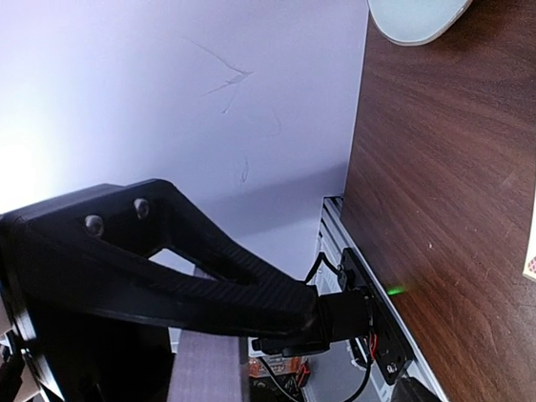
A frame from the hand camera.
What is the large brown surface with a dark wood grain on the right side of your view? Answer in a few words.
A wooden tabletop

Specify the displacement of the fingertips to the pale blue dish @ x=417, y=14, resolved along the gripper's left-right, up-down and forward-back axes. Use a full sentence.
The arm brings its fingertips to the pale blue dish @ x=417, y=14 by translating the gripper 4.4 inches right, 6.6 inches up and 8.7 inches forward.

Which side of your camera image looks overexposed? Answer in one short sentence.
The left side looks overexposed, with a bright glare on the pale wall.

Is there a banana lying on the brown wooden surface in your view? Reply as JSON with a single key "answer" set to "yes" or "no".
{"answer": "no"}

